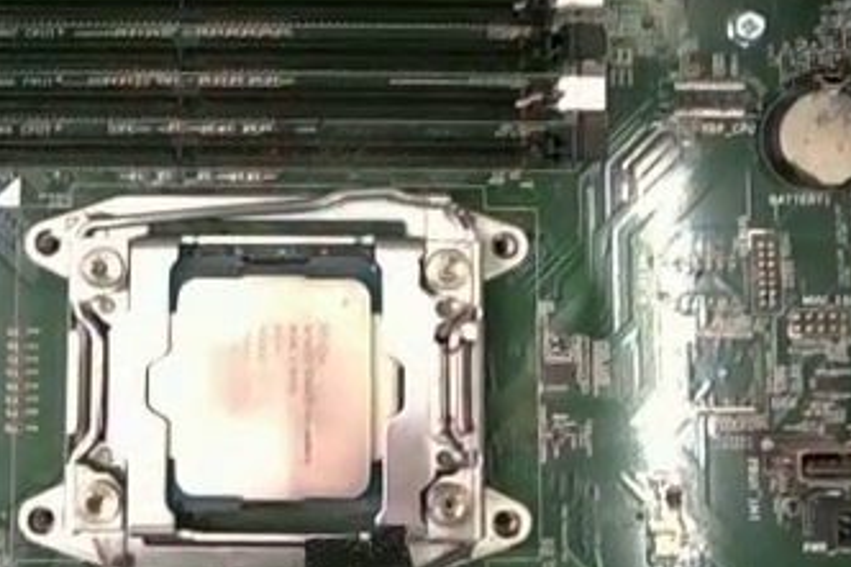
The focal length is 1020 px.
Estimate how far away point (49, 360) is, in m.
0.207
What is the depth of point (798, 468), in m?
0.195
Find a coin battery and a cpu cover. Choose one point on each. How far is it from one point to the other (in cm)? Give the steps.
Coin battery: pixel (818, 134), depth: about 20.7 cm
Cpu cover: pixel (457, 383), depth: about 20.2 cm
Difference across the image: about 9.0 cm
Depth difference = 20.7 - 20.2 = 0.5 cm
Straight-line distance = sqrt(difference across the image^2 + depth difference^2) = sqrt(9.0^2 + 0.5^2) = 9.0 cm
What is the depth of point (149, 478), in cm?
19.9
